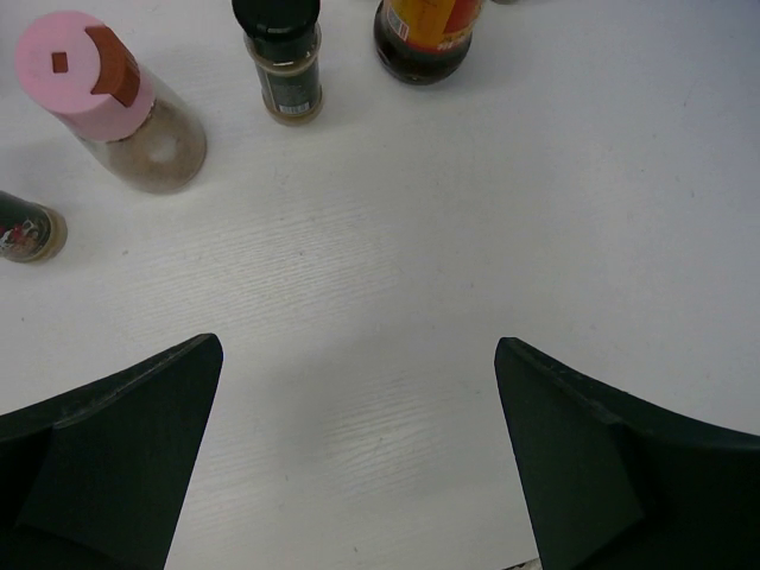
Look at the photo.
1. Before grasping the tiny dark-capped jar located at (283, 36), does the gripper need to go left? Reply YES or NO.
YES
2. Going 6 cm along the direction the fingers point: short of the small jar located at (75, 68) still? Reply YES or NO.
YES
3. What advance is still needed to bring the fingertips level with the tiny dark-capped jar located at (283, 36)? Report lengths in centimeters. Number only.
14.4
4. Gripper needs to go left or right to reach the small jar located at (75, 68)?
left
